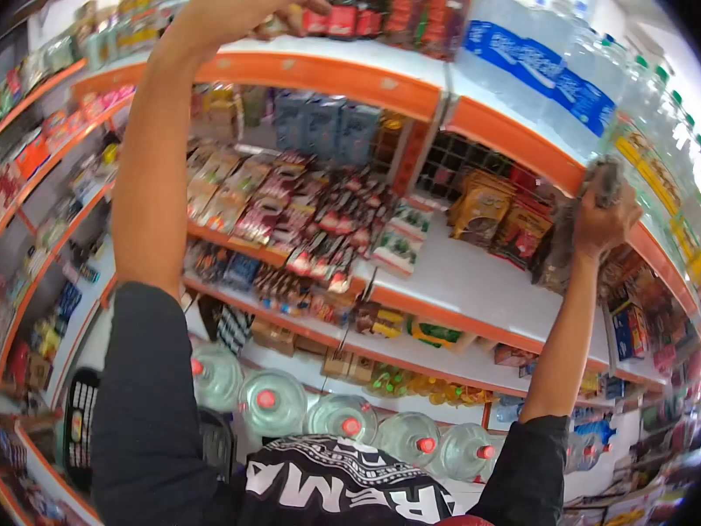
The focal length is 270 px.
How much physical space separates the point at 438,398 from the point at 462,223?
2.790 ft

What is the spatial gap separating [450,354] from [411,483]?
75.1cm

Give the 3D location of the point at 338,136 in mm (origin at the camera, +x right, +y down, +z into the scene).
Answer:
(-30, -344, 676)

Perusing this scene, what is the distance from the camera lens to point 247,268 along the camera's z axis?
2.784 ft

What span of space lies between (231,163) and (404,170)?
0.452 meters

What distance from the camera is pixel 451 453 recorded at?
840 mm

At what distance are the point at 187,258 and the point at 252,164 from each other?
440 millimetres

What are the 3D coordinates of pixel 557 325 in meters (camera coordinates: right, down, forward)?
(0.270, 0.080, 0.265)

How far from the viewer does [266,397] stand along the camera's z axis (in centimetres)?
74.9

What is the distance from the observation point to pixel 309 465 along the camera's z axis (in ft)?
0.689

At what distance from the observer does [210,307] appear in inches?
42.42

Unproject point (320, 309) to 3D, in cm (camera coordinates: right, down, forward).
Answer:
(-9.6, 15.0, 85.6)

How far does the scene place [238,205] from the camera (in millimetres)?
570

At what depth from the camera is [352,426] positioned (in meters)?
0.755

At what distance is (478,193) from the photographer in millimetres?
591

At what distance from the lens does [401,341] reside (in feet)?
2.967
